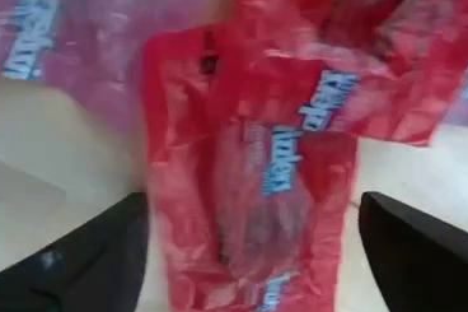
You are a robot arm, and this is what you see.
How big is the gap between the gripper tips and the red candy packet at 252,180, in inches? Estimated at 0.7 in.
